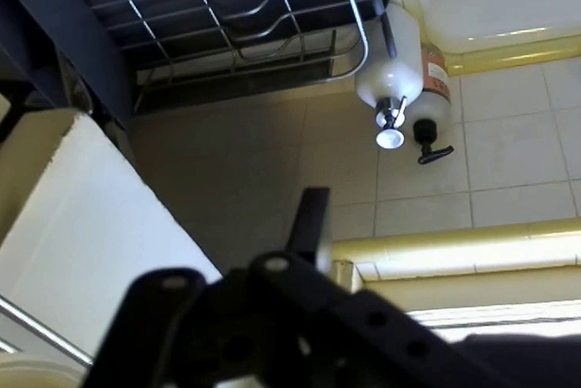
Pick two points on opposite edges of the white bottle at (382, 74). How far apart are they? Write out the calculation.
Real span ≈ 7.1 cm
Endpoints: (359, 69), (422, 84)
Apparent span = √((422 − 359)² + (84 − 69)²) = 65 px
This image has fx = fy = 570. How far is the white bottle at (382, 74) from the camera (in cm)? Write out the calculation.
Depth = focal length × real span ÷ apparent span = 570 × 7.1 ÷ 65 = 62.3 cm
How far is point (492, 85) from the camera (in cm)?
74.2
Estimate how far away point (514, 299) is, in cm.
61.8
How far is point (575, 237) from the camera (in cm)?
58.7
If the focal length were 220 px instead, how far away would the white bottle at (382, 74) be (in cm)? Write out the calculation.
Depth = focal length × real span ÷ apparent span = 220 × 7.1 ÷ 65 = 24.0 cm
